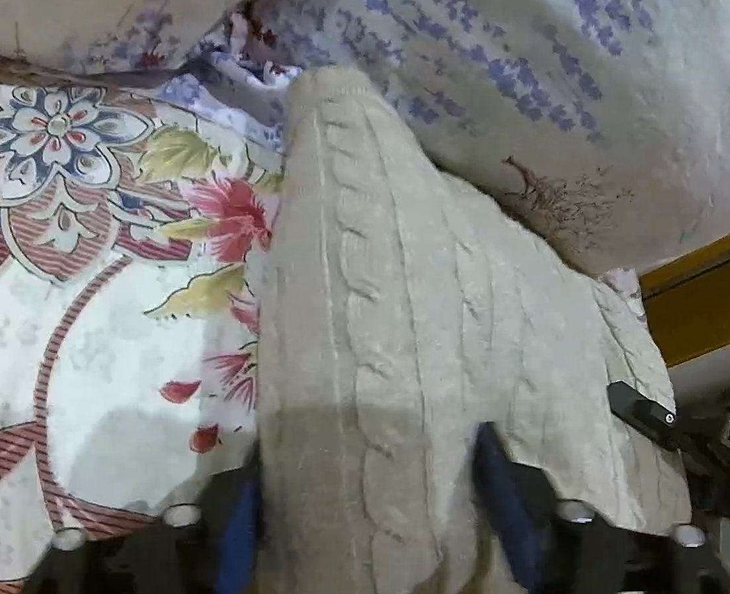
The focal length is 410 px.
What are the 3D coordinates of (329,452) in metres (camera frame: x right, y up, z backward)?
(-0.008, -0.036, -0.089)

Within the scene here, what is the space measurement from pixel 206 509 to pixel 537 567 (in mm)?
70

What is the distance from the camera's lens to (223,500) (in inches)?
3.06

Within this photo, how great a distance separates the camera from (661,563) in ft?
0.172

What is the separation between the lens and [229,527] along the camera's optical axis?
0.230 feet

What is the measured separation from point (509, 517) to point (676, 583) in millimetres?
42

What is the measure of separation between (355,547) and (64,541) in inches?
2.61

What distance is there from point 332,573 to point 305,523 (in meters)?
0.013

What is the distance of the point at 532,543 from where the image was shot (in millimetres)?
66

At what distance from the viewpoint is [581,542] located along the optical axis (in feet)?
0.197

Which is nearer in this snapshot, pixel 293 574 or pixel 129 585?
pixel 129 585

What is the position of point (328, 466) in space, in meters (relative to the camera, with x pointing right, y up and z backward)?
(-0.009, -0.038, -0.087)

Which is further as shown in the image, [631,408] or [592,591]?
[631,408]

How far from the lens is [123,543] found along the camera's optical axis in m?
0.060

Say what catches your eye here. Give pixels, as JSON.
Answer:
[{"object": "folded beige cable-knit sweater", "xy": [381, 327]}, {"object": "floral bedspread", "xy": [16, 314]}]

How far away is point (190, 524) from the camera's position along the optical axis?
0.068 meters

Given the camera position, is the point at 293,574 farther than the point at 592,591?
Yes

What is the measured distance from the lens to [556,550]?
2.49 inches
